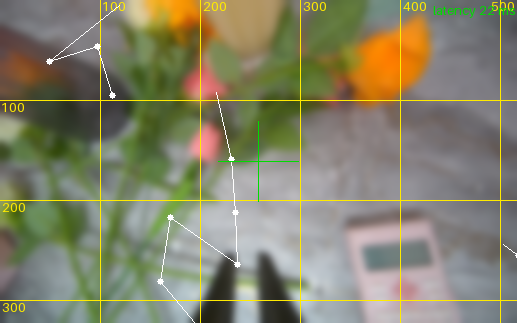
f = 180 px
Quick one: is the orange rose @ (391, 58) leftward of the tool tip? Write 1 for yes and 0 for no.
0
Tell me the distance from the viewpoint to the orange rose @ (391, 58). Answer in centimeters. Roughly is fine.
The distance from the camera to the orange rose @ (391, 58) is 16 centimetres.
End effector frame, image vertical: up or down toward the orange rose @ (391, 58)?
To point straight at the orange rose @ (391, 58), the robot's hand shifts in its camera picture up.
